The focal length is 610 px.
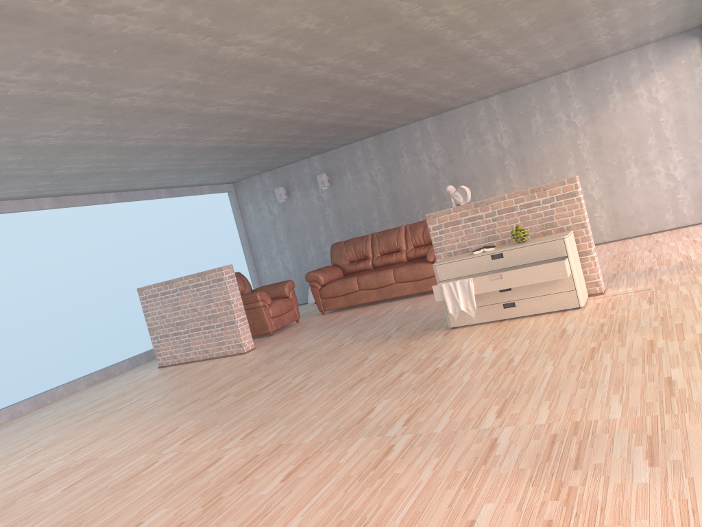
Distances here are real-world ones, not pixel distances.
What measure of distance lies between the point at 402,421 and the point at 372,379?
1.10m

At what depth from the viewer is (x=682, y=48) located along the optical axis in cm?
785

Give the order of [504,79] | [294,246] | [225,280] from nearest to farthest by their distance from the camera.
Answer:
[225,280], [504,79], [294,246]

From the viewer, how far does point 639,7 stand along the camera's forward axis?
5880mm

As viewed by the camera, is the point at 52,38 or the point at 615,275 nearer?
the point at 52,38

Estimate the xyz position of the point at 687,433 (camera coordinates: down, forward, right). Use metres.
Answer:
(0.66, 2.37, 1.32)

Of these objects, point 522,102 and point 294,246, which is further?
point 294,246

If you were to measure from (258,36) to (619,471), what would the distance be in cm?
325

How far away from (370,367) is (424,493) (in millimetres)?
2400

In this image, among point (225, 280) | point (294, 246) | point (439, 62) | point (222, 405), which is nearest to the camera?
point (222, 405)

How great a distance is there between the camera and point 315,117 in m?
7.12

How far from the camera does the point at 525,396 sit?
326 centimetres

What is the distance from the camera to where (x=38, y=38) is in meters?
3.16

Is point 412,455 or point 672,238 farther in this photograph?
point 672,238

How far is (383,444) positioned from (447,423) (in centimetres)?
36

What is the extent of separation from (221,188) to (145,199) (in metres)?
1.88

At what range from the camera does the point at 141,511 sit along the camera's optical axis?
120 inches

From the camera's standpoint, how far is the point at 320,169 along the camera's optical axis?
10411mm

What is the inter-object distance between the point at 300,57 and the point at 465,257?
2.16m

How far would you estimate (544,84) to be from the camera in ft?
28.3

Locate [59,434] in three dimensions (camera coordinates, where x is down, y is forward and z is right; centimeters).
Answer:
(151, 537, -258)

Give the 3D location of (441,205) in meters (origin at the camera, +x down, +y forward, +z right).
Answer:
(-0.91, 9.59, 1.42)

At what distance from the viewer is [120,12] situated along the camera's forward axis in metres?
3.11
